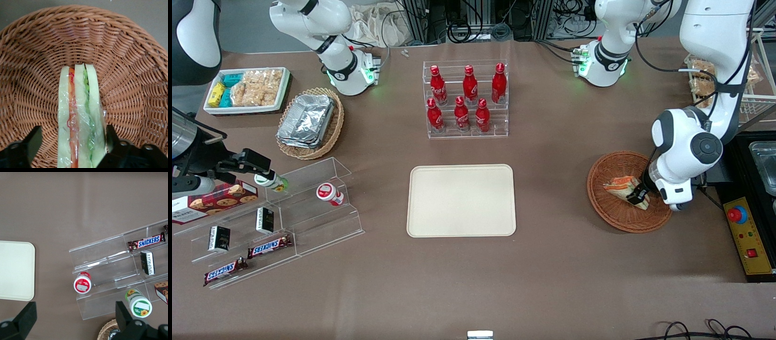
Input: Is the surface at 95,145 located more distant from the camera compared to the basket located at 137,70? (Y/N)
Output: N
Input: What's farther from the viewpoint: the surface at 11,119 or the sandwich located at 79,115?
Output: surface at 11,119
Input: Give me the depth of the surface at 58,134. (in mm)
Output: 136
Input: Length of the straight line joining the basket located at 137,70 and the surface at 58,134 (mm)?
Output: 137
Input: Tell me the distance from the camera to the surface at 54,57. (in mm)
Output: 208
